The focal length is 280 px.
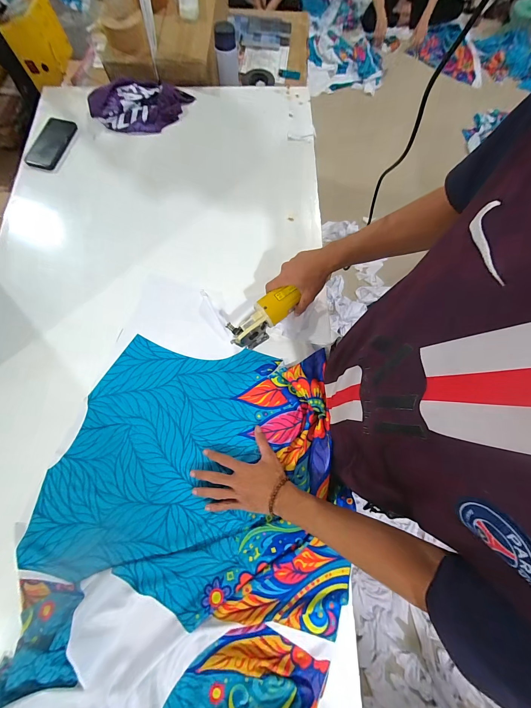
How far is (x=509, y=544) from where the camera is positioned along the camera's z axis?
0.615ft

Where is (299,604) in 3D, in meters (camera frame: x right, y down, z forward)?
(0.058, 0.424, 0.474)

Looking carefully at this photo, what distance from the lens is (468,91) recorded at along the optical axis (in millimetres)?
1906

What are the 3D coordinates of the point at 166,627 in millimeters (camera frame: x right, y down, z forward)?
(-162, 446, 456)

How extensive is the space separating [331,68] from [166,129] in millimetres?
1957

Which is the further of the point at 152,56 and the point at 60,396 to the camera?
the point at 152,56

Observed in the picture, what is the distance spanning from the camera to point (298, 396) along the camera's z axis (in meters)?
0.58

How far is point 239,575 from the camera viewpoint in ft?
1.58

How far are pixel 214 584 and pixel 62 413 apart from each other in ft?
1.43

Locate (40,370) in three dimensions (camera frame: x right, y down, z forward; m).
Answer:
(-0.481, 0.034, 0.597)

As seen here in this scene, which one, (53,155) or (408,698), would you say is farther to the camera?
(408,698)

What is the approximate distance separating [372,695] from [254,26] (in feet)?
8.19

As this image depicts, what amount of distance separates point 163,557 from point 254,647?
208mm

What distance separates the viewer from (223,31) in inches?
30.42

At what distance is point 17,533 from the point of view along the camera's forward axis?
0.49 metres

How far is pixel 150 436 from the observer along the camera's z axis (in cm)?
55.6

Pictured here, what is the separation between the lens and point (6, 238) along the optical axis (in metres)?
0.69

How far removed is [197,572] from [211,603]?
0.05 meters

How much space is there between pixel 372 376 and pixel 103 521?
1.747ft

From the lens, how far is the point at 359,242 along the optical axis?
462 mm

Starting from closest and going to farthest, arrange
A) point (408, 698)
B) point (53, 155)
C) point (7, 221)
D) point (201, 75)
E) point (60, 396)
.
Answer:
point (60, 396)
point (7, 221)
point (53, 155)
point (201, 75)
point (408, 698)

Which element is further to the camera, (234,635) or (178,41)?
(178,41)

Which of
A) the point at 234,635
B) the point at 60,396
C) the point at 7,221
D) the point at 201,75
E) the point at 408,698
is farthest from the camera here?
the point at 408,698
